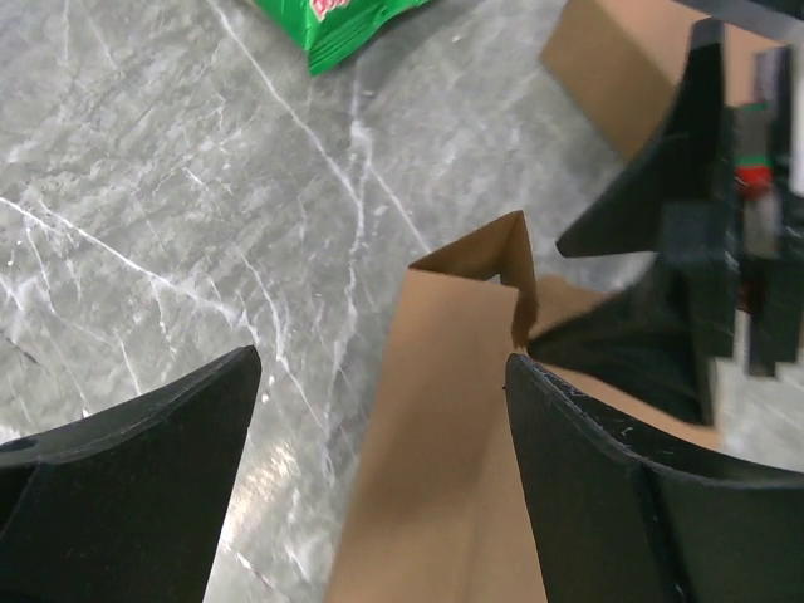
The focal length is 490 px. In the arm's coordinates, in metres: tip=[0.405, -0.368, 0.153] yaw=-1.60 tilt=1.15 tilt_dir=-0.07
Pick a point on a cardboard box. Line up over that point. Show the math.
Cardboard box: at (616, 53)
Where the gripper would land: (377, 379)
Gap right in the picture: about 0.138 m
Gap up in the picture: about 0.199 m
Picture right, in the arm's axes = (cos(yaw), sin(yaw)) = (cos(-1.60), sin(-1.60)) = (-0.029, -1.000)
Picture up, in the arm's axes = (-sin(yaw), cos(yaw)) = (1.000, -0.029)
Move = gap right * picture right + gap up * picture up = 0.138 * (-0.029, -1.000) + 0.199 * (1.000, -0.029) = (0.195, -0.144) m
New position = tip + move = (0.405, -0.368) + (0.195, -0.144) = (0.600, -0.512) m
Distance to move = sqrt(0.195^2 + (-0.144)^2) = 0.242 m
Lined up to begin with (within 0.02 m)? 0.242 >= 0.02, so no
